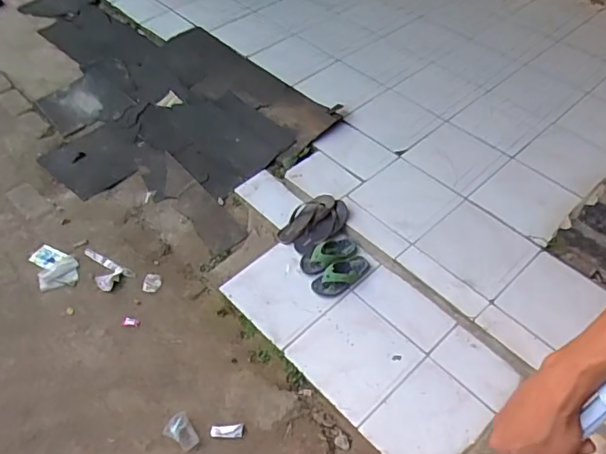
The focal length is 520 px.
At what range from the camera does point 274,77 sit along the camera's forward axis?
2182mm

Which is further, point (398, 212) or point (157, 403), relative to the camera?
point (398, 212)

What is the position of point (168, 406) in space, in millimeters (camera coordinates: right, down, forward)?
(-357, 476, 1379)

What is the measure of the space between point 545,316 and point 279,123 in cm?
116.8

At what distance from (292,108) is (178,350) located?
104.0cm

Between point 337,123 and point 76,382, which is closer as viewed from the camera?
point 76,382

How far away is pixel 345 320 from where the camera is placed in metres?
1.537

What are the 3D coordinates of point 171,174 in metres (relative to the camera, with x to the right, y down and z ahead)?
(-0.489, -0.195, 1.928)

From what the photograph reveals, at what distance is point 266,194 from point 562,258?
991 mm

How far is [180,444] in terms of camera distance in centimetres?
130.6

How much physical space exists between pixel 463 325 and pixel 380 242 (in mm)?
355

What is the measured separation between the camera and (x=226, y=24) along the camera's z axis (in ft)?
7.977

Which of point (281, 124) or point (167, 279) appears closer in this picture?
point (167, 279)

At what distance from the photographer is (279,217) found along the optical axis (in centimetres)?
177.8

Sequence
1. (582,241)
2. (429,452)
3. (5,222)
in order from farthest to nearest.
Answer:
(5,222) > (582,241) > (429,452)

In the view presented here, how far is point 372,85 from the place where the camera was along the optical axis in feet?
7.047

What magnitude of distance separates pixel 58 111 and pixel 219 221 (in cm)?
94.5

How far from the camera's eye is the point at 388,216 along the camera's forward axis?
5.657ft

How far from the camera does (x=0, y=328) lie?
1508 millimetres

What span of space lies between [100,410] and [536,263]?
1.330 m

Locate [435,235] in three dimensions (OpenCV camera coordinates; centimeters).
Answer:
(43.0, 2.6, 168.4)

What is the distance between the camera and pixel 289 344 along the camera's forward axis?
4.913ft

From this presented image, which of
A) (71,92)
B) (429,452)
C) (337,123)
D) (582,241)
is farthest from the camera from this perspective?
(71,92)
